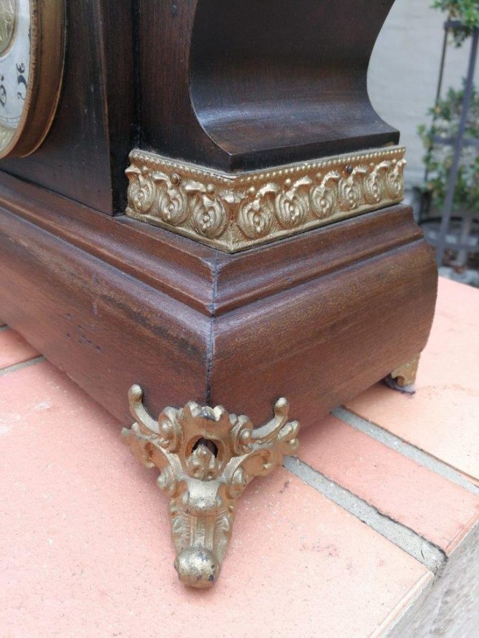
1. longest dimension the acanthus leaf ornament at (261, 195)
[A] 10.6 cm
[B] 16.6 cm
[A]
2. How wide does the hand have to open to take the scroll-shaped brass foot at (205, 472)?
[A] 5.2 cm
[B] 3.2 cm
[A]
